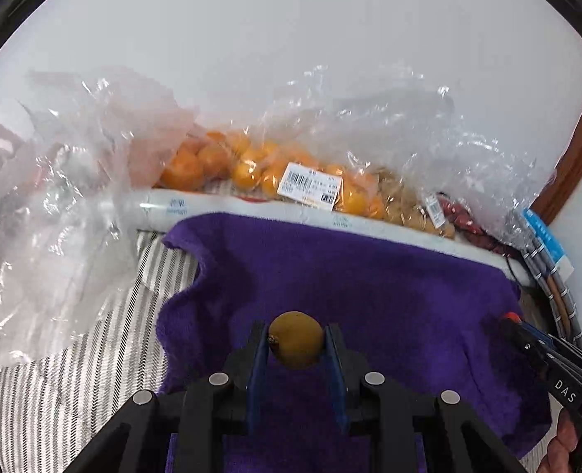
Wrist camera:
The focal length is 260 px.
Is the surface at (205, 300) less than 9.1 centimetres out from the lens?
no

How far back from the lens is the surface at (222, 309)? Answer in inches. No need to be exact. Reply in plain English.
Seen from the camera, the surface at (222, 309) lies at a depth of 6 inches.

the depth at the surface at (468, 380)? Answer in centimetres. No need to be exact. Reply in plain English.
The camera is separated from the surface at (468, 380) by 15 centimetres.

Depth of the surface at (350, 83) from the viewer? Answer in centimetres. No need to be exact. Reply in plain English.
The camera is separated from the surface at (350, 83) by 26 centimetres.

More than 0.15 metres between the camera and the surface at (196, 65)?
yes

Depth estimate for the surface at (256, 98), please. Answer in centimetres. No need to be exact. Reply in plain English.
The z-distance from the camera to the surface at (256, 98) is 27 centimetres.

